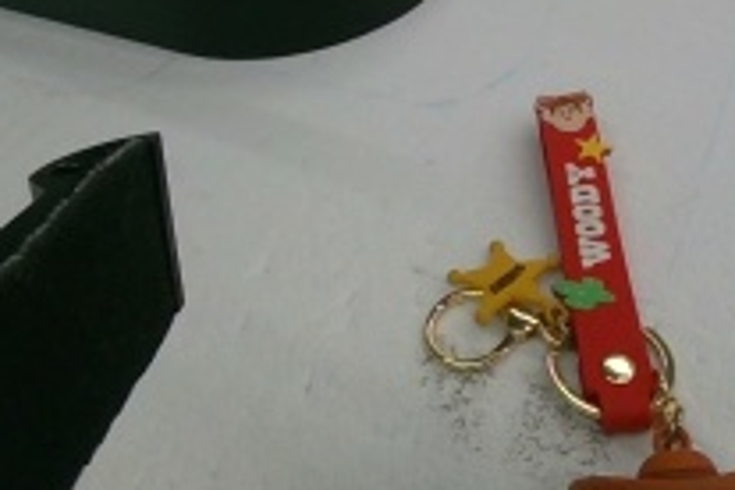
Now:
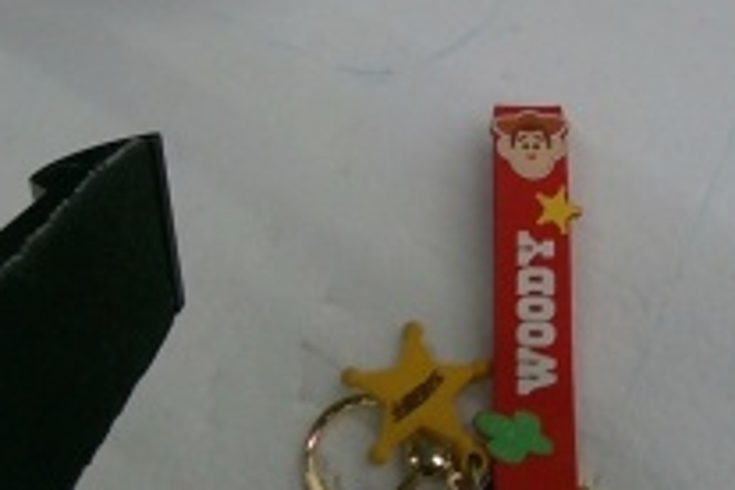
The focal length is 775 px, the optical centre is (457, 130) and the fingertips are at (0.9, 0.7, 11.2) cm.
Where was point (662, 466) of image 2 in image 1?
[706, 311]
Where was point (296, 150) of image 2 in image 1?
[392, 155]
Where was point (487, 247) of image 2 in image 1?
[544, 185]
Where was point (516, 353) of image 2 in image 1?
[577, 241]
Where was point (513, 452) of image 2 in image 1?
[585, 303]
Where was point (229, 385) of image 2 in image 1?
[362, 299]
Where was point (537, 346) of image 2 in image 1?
[593, 236]
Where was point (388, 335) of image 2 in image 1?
[479, 252]
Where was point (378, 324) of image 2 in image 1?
[470, 249]
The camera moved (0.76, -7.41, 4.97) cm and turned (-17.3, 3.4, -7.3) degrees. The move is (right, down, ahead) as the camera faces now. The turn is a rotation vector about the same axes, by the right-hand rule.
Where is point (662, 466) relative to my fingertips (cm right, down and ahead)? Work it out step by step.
Match in image 1: (706, 311)
Lens distortion: small
With the camera's turn undone = (706, 311) rotated by (17.3, -3.4, 7.3) degrees = (640, 99)
Shift in y = 99 - 466 = -367 px
Pixels from centre = 99 - 130 = -31 px
Depth = (focal length × move down - pixels from centre × move ahead) / shift = (775 × (-7.41) - (-31) × 4.97) / (-367) = (-5742.75 - (-154.07)) / (-367) = -5588.68 / (-367) = 15.2 cm
Right of the camera = (x - centre x) × depth / focal length = (662 - 457) × 15.2 / 775 = 4.0 cm
Down from the camera = (y - centre y) × depth / focal length = (466 - 130) × 15.2 / 775 = 6.6 cm
Offset = (right, down, depth) - fingertips = (4.0, 6.6, 15.2) - (0.9, 0.7, 11.2) = (3.1, 5.9, 4.0) cm
Between the fingers? no
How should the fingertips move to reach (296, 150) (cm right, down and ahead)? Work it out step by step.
Match in image 1: (392, 155)
Lens distortion: small
With the camera's turn undone = (392, 155) rotated by (17.3, -3.4, 7.3) degrees = (354, -96)
Shift in y = -96 - 150 = -246 px
Pixels from centre = -96 - 130 = -226 px
Depth = (focal length × move down - pixels from centre × move ahead) / shift = (775 × (-7.41) - (-226) × 4.97) / (-246) = (-5742.75 - (-1123.22)) / (-246) = -4619.53 / (-246) = 18.8 cm
Right of the camera = (x - centre x) × depth / focal length = (296 - 457) × 18.8 / 775 = -3.9 cm
Down from the camera = (y - centre y) × depth / focal length = (150 - 130) × 18.8 / 775 = 0.5 cm
Offset = (right, down, depth) - fingertips = (-3.9, 0.5, 18.8) - (0.9, 0.7, 11.2) = (-4.8, -0.2, 7.6) cm
Between the fingers? no
